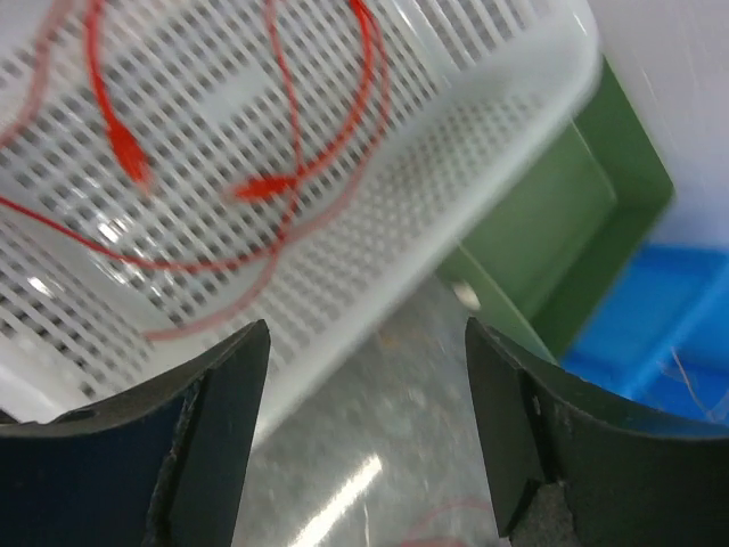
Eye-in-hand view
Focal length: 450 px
[request] From the fingertips, how far forward (along the gripper axis) is the white basket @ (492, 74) (cm)? No need to be exact.
[reply] About 22 cm along the axis.
[request] Would the tool's pointing direction hit within 5 cm of the white basket?
[reply] No.
